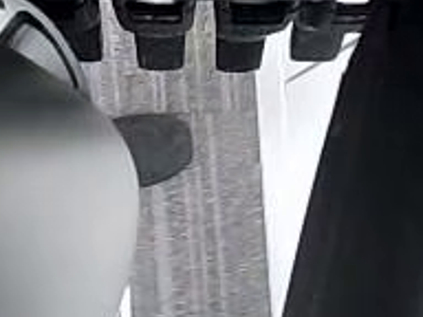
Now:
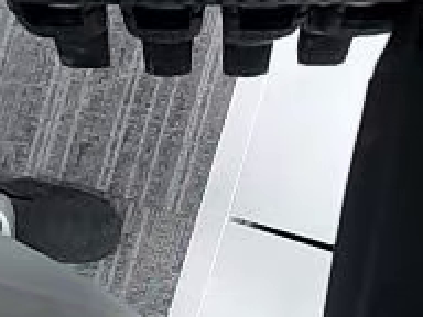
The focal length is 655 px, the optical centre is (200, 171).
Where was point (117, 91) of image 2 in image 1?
hidden
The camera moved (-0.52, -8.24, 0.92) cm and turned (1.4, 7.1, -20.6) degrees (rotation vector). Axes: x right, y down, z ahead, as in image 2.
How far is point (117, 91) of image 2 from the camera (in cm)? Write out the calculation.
Match in image 1: hidden, so can't triangulate
Depth by eye ~ 60.9 cm
